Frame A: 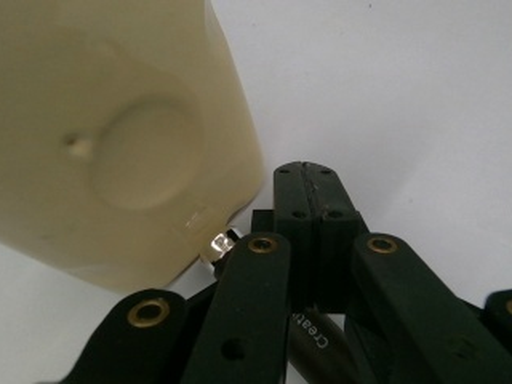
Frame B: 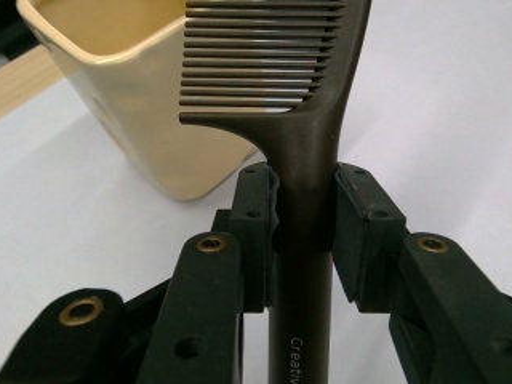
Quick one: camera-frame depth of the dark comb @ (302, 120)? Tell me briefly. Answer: The depth of the dark comb @ (302, 120) is 9.4 cm.
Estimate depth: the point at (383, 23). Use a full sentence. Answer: The distance from the camera to the point at (383, 23) is 29.0 cm.
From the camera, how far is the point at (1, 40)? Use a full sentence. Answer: The distance between the camera and the point at (1, 40) comes out to 148.2 cm.
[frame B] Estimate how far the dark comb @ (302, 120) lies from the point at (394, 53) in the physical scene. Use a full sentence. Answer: Measured point to point, the point at (394, 53) and the dark comb @ (302, 120) are 22.0 cm apart.
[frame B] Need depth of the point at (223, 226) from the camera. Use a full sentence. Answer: Looking through the camera, the point at (223, 226) is about 9.0 cm away.
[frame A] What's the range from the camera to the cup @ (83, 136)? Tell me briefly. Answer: From the lens, the cup @ (83, 136) is about 7.9 cm away.
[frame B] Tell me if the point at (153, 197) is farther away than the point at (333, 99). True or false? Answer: True
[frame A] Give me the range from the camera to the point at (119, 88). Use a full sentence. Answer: The point at (119, 88) has a depth from the camera of 7.8 cm.
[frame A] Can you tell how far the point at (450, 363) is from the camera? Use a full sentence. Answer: The range from the camera to the point at (450, 363) is 4.2 cm.
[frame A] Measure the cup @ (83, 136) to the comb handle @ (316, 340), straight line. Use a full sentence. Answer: A string stretched from the cup @ (83, 136) to the comb handle @ (316, 340) would measure 7.5 cm.
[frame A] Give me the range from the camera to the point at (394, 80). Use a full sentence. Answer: The point at (394, 80) appears at a camera distance of 17.3 cm.
